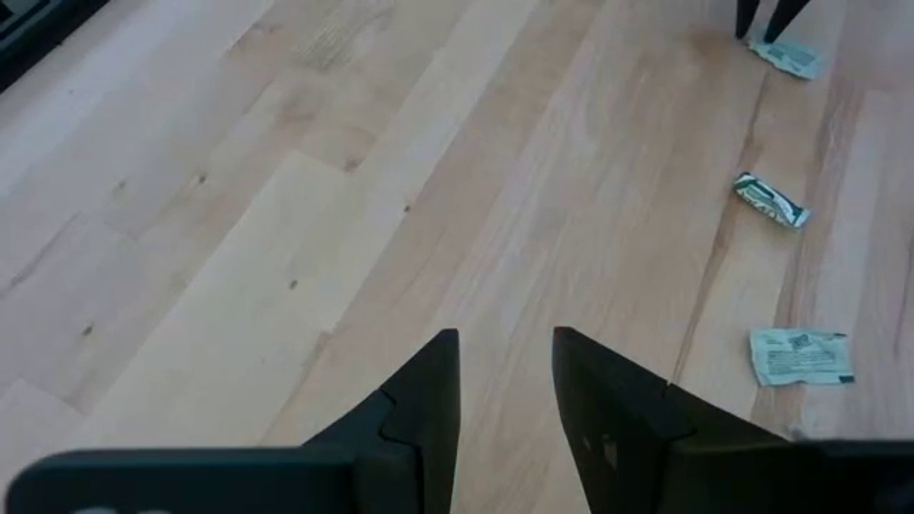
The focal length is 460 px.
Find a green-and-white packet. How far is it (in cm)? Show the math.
Pixel: (797, 356)
Edge pixels: (751, 357), (849, 357)
Size in pixels = 849 - 751 = 98 px
Physical size ~ 6.0 cm
Depth = focal length * physical size / size in pixels = 460 * 6.0 / 98 = 28.2 cm
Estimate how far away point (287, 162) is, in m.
0.309
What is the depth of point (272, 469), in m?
0.035
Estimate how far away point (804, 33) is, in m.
0.376
